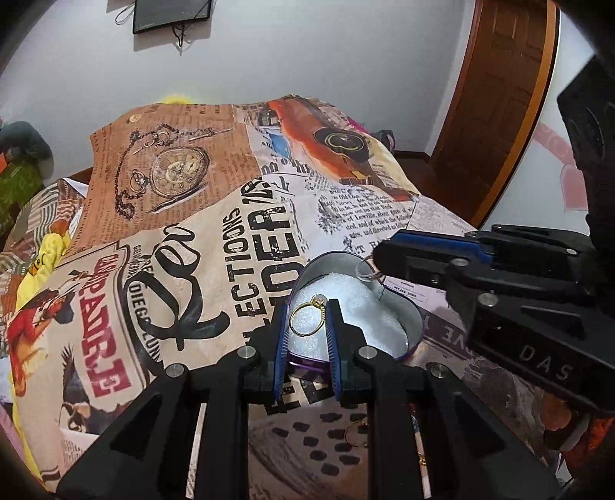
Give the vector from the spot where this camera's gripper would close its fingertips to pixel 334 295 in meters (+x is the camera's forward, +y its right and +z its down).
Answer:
(0.043, 0.020, 0.001)

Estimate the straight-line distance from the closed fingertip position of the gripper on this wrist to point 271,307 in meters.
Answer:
0.056

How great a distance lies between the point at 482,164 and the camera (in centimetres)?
139.4

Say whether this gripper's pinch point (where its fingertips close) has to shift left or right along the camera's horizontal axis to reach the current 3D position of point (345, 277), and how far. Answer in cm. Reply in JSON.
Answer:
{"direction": "right", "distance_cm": 3.0}

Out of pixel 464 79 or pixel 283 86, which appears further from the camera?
pixel 464 79

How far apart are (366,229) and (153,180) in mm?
398

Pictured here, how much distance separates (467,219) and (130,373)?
1.901m

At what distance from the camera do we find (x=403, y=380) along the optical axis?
61mm

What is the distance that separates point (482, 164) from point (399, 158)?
2.487 ft

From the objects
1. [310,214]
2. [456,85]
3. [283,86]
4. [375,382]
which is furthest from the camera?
[456,85]

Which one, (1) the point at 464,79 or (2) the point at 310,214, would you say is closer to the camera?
(2) the point at 310,214

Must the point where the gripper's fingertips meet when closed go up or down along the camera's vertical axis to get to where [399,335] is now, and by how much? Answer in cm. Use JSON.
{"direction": "down", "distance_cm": 2.7}

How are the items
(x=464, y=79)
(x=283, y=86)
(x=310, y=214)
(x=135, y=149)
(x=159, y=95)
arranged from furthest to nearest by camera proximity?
(x=464, y=79) → (x=283, y=86) → (x=159, y=95) → (x=135, y=149) → (x=310, y=214)

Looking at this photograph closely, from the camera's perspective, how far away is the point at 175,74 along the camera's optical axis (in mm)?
822

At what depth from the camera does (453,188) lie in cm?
172.2

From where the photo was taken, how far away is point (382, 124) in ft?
5.158

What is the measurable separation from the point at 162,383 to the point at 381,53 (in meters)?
1.766

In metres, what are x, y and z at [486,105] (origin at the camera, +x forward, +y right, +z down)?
(1.160, 1.355, -1.077)

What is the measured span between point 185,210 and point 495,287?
0.407m

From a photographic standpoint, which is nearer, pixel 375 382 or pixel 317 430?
pixel 375 382

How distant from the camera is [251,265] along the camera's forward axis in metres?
0.199

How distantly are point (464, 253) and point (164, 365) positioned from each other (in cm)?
19.7

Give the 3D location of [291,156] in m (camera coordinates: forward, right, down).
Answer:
(0.500, -0.038, -0.204)

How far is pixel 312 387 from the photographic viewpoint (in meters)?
0.136

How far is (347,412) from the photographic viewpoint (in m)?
0.123

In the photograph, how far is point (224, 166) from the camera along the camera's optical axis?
39.8 centimetres

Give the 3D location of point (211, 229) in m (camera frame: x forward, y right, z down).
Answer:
(0.243, -0.106, -0.020)
